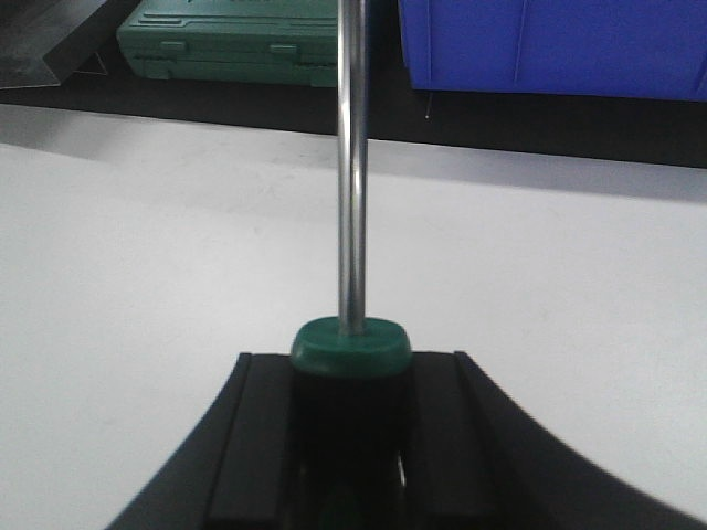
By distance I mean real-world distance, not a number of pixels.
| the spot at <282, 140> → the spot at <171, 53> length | 20 centimeters |
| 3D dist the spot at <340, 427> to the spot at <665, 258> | 55 centimeters |
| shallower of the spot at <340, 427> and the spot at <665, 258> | the spot at <340, 427> |
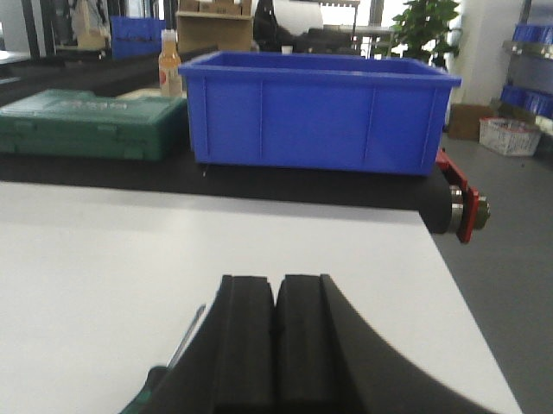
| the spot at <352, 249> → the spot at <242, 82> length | 35 centimeters |
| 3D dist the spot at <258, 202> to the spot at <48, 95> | 58 centimeters |
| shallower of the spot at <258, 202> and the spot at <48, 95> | the spot at <258, 202> |
